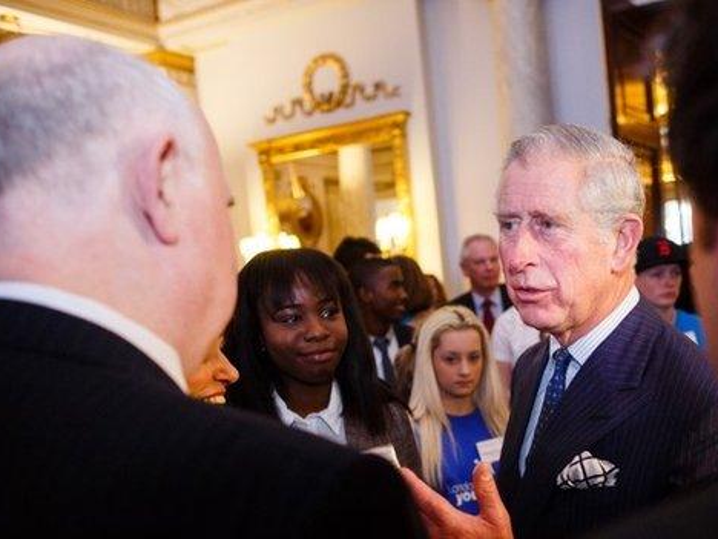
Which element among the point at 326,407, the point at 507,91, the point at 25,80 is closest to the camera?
the point at 25,80

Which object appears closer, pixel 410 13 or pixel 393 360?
pixel 393 360

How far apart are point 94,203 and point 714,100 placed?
1.94 ft

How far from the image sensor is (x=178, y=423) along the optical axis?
68 cm

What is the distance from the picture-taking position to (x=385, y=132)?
750 centimetres

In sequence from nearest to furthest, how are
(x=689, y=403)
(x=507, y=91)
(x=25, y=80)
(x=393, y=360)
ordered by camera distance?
(x=25, y=80) → (x=689, y=403) → (x=393, y=360) → (x=507, y=91)

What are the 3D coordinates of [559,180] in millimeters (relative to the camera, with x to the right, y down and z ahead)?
(459, -204, 1700)

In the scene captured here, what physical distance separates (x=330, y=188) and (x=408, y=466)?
5813mm

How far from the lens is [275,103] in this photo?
27.1 feet

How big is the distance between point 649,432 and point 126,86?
1147 millimetres

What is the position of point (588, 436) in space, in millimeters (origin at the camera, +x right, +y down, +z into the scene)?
(461, 336, 1490)

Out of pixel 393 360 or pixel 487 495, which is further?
pixel 393 360

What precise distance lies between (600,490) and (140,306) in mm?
1050

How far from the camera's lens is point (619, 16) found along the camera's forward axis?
6493 millimetres

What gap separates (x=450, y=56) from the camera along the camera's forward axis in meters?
7.42

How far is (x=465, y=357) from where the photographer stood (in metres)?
3.19

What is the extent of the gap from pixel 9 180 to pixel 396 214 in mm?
6802

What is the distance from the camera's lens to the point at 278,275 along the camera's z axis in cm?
241

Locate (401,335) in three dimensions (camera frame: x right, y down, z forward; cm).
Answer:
(26, 41, 465)

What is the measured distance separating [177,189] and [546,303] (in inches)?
43.4

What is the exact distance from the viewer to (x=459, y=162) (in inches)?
291

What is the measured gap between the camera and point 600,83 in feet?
22.2
